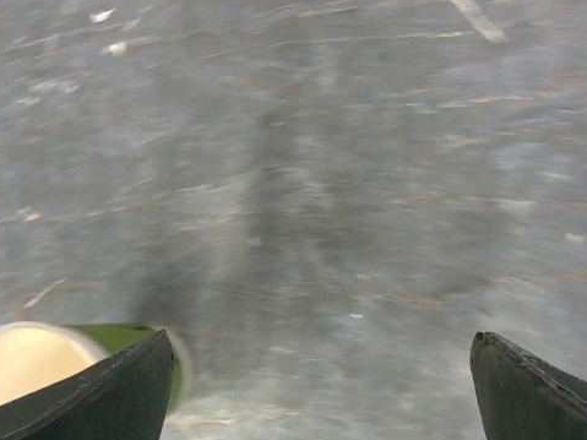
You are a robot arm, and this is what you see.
To reach the cup at pixel (31, 352), the hand has to go left.
Looking through the camera, the cup at pixel (31, 352) is about 10 inches away.
